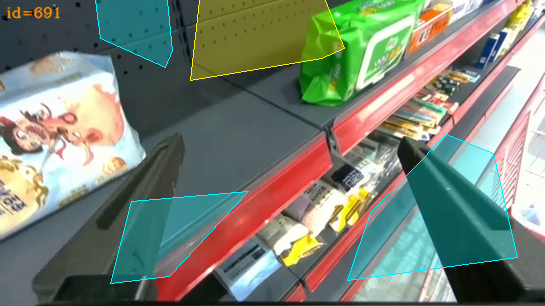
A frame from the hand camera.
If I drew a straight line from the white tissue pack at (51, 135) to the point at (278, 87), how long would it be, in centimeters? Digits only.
28.1
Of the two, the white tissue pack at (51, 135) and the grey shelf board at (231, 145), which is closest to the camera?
white tissue pack
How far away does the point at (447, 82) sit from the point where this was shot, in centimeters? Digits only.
121.3
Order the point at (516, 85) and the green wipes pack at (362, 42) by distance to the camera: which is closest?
green wipes pack at (362, 42)
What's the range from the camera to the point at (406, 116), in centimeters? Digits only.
101.1
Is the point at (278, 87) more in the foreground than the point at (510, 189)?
yes
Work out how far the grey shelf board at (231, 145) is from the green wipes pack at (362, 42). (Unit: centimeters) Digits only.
18.6
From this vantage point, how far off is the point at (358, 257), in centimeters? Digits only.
105.2
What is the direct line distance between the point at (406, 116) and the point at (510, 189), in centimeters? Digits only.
46.6
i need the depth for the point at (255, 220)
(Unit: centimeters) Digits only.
28.3
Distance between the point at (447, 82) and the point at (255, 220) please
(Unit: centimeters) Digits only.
127.9
